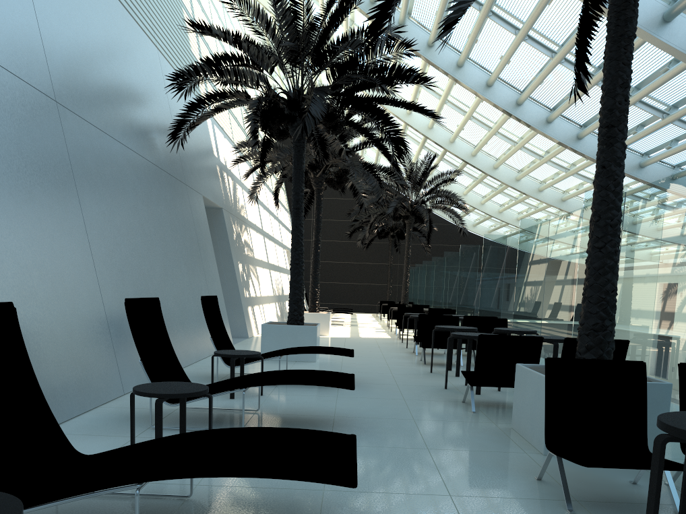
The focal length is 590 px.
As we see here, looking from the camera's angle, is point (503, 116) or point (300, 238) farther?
point (503, 116)

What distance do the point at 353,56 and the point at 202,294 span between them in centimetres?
493

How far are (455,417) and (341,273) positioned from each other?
29.7m

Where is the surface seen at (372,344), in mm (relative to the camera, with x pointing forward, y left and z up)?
(14378, -723, -2146)

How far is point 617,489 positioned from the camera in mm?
3832

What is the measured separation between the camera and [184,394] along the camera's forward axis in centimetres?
413

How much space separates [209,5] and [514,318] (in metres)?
14.9

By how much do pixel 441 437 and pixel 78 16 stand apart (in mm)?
6951

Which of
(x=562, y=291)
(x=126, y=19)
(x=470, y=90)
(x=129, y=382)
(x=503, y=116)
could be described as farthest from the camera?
(x=503, y=116)

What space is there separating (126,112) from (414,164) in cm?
1498

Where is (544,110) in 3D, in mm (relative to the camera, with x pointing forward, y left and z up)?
(17082, -5522, 3917)

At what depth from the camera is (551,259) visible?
399 inches

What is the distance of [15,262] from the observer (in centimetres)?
511

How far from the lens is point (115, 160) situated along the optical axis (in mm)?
8204

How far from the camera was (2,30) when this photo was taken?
600 cm

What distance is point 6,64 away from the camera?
590 centimetres

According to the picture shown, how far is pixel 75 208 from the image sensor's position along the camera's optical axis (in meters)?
6.59

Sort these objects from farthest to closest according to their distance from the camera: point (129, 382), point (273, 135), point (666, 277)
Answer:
point (273, 135) > point (129, 382) > point (666, 277)

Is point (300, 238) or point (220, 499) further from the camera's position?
point (300, 238)

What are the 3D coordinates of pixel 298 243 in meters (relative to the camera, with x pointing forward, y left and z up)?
(11.04, 0.83, 0.23)

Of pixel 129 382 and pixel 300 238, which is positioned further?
pixel 300 238

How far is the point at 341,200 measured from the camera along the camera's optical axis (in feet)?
118

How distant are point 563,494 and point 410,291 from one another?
26.6 metres
